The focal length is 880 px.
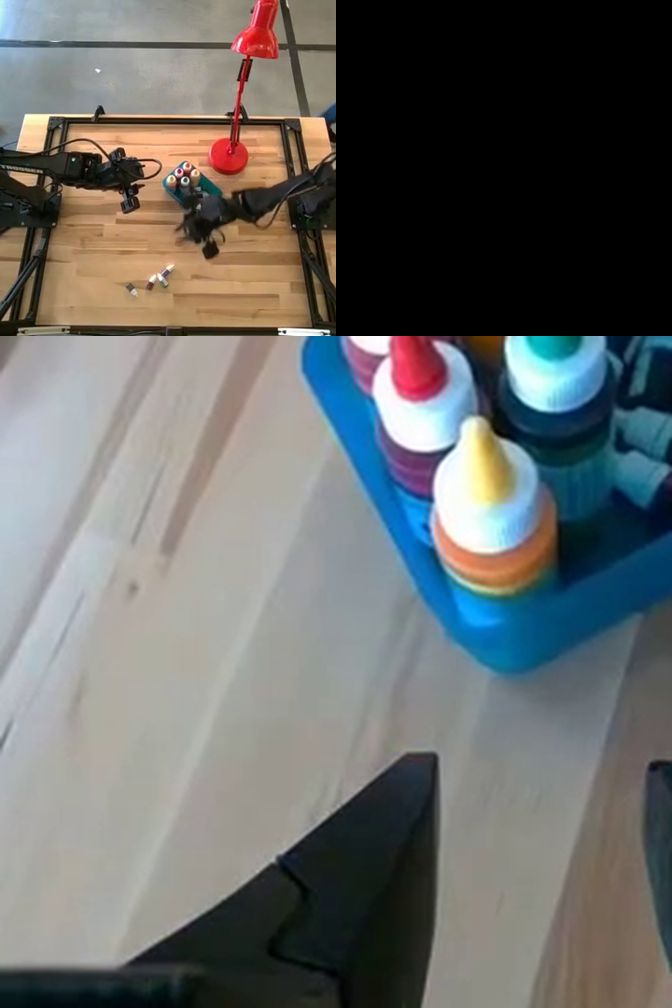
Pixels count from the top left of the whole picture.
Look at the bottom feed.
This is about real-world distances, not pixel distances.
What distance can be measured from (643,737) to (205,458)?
0.678 ft

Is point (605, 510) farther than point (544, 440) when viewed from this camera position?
Yes

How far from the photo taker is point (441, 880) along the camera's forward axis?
0.948 ft

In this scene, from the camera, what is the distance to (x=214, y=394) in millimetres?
376

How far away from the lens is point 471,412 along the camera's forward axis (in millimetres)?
237

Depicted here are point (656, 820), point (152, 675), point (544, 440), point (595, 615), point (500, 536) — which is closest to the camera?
point (656, 820)

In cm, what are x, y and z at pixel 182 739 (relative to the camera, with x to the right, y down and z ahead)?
(-5.4, 2.4, 33.0)

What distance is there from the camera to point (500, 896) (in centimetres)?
28.2

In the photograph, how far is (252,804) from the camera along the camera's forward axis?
1.033 feet

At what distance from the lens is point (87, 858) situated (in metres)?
0.325

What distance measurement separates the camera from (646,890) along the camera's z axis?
270 mm

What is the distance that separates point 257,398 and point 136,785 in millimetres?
163

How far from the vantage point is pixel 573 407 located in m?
0.234

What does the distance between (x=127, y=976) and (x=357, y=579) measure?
298mm

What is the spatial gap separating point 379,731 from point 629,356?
16.9 centimetres

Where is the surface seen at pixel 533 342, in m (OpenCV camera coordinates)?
(0.052, -0.087, 0.224)

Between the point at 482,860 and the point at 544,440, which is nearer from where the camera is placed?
the point at 544,440
